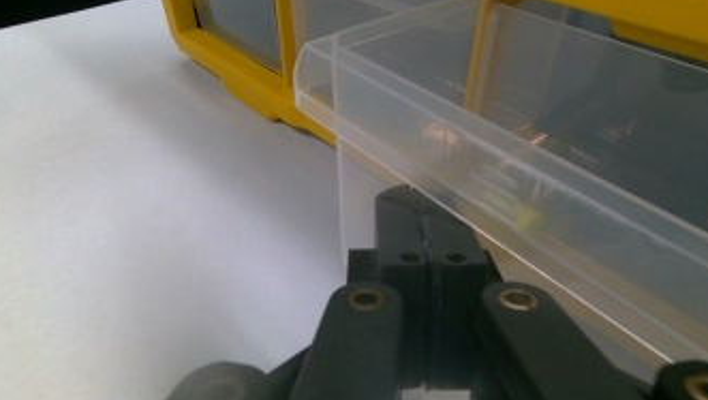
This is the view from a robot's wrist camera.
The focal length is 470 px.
| front-most of pixel column 482, row 195, pixel column 212, row 279 | pixel column 482, row 195 |
| more remote of pixel column 486, row 270 and pixel column 229, row 178 | pixel column 229, row 178 |
| pixel column 321, row 309 camera range | 7.1 in |
| pixel column 210, row 221 depth from viewpoint | 8.6 in |
